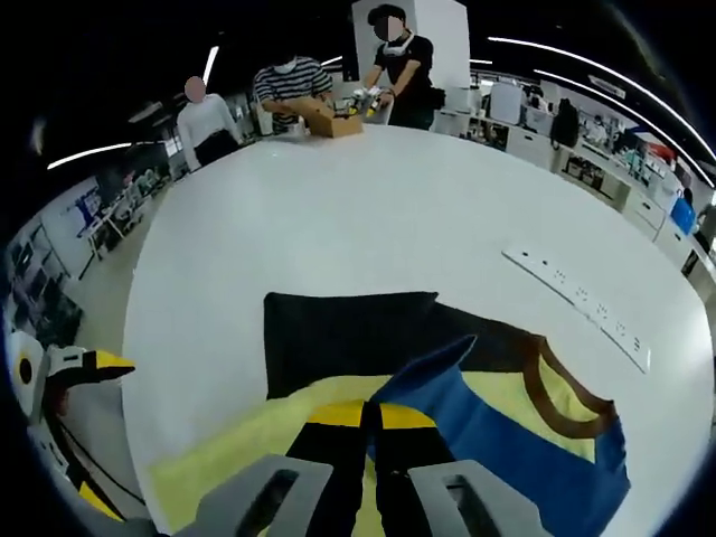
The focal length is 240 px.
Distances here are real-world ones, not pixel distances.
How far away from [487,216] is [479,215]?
14mm

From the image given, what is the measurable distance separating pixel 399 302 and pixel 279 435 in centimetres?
16.8

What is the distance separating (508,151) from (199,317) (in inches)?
89.58

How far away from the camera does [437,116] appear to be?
1.92 metres

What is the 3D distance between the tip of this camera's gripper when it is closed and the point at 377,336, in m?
0.09

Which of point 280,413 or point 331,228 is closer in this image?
point 280,413

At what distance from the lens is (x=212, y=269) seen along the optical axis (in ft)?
1.06

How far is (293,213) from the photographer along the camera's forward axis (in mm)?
404

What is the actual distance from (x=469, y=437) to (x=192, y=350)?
0.992 feet

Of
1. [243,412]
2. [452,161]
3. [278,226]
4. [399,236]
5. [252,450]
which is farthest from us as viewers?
[452,161]

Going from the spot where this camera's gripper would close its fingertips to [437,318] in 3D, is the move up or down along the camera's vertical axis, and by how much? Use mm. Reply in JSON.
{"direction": "up", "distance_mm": 28}

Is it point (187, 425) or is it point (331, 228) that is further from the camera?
point (331, 228)

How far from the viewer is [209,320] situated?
0.833ft

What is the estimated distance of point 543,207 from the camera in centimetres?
37.1

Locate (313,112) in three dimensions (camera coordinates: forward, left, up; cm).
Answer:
(80.8, 23.3, 78.2)

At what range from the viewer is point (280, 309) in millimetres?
246

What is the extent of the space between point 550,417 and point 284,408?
22.8 cm

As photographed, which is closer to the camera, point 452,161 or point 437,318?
point 437,318

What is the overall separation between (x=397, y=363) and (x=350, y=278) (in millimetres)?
121

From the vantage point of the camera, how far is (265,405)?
0.543 ft

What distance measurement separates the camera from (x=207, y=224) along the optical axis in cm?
44.0

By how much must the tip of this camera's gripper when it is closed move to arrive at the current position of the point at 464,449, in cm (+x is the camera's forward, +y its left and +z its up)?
(1.2, -6.3, -6.6)

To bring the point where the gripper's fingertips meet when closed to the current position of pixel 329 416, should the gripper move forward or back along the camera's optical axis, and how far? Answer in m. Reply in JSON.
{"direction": "back", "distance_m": 0.040}

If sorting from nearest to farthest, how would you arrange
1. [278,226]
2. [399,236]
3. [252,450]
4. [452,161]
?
[252,450]
[399,236]
[278,226]
[452,161]

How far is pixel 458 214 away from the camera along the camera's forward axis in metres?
0.35

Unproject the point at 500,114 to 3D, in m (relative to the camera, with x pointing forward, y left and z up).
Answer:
(1.394, -1.167, 1.535)

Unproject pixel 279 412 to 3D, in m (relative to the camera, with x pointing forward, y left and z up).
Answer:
(0.156, 0.067, -0.094)
